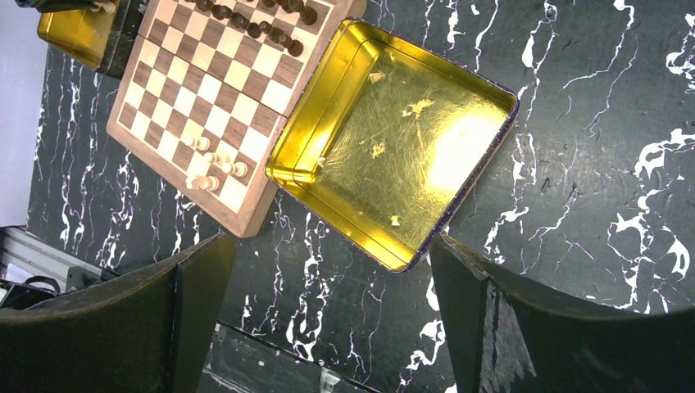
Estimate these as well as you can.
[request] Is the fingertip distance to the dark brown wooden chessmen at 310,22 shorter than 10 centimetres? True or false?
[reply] false
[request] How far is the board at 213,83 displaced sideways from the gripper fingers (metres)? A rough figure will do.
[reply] 0.15 metres left
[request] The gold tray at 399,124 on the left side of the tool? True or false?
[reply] false
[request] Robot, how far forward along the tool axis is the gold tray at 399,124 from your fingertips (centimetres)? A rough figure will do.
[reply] around 19 centimetres
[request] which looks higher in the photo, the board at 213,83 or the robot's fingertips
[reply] the board at 213,83
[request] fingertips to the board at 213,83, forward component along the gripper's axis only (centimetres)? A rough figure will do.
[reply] around 29 centimetres
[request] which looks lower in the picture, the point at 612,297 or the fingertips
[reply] the point at 612,297
